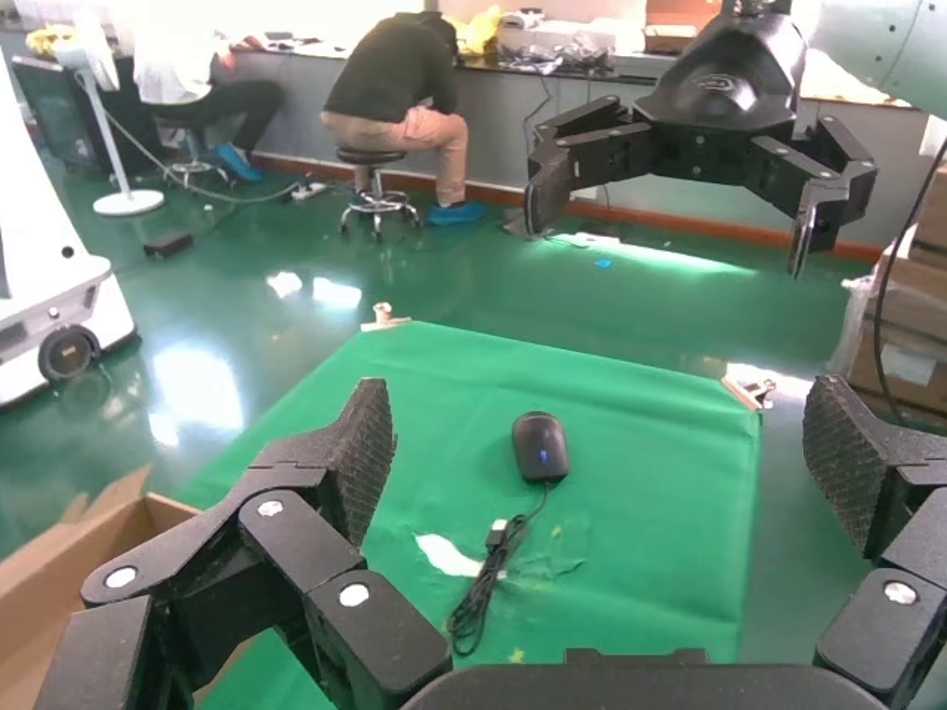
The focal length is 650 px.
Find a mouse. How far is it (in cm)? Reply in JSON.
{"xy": [537, 445], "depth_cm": 75.6}
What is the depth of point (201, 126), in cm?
437.6
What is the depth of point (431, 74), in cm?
371.8
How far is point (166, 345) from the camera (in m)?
2.831
